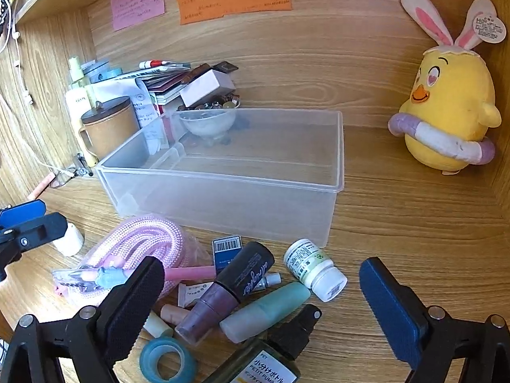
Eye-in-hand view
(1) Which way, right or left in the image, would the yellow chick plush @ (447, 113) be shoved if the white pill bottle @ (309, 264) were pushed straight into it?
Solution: right
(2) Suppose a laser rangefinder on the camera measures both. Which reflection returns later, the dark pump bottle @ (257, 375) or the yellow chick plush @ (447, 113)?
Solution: the yellow chick plush
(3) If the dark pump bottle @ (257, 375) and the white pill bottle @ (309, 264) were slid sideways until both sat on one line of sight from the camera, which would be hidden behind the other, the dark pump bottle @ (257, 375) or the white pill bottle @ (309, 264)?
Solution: the white pill bottle
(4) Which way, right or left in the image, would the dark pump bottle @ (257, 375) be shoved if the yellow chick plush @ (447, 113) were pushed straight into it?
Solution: left
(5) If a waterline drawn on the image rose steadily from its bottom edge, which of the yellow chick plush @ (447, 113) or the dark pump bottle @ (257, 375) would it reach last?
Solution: the yellow chick plush
